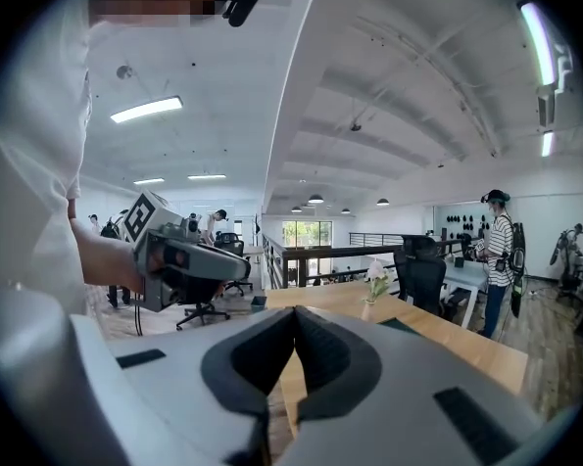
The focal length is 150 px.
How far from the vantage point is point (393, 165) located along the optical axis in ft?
15.302

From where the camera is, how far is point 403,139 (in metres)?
3.072

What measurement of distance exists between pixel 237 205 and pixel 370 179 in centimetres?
562.4

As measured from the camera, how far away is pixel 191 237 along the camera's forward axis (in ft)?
0.643

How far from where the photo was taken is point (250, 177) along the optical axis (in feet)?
17.895

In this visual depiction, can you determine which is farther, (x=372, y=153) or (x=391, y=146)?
(x=372, y=153)

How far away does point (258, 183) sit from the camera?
5.589 metres

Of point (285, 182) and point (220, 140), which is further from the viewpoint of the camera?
point (285, 182)

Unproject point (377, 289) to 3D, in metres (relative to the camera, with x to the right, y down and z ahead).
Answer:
(0.363, 0.238, 0.545)

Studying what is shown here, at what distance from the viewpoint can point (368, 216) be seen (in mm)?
6736

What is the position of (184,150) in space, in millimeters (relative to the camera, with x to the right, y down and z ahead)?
(-3256, -2527, 3623)

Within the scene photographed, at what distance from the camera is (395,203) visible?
5.602 meters

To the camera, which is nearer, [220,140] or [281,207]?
[220,140]

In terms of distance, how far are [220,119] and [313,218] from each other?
5.107 meters

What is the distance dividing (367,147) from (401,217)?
3.495 metres

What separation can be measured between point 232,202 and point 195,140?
243.6 cm

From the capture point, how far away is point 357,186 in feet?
19.432

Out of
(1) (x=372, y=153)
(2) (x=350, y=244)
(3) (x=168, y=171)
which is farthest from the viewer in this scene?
(2) (x=350, y=244)

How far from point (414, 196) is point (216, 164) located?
7.717m

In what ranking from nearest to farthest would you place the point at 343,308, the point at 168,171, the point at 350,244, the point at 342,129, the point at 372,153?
the point at 343,308
the point at 342,129
the point at 372,153
the point at 168,171
the point at 350,244

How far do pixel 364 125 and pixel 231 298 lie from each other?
4.700 metres

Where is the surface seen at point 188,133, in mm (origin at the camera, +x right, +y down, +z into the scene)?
(-2648, -2558, 2955)

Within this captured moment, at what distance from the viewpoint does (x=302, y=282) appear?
122.0 centimetres
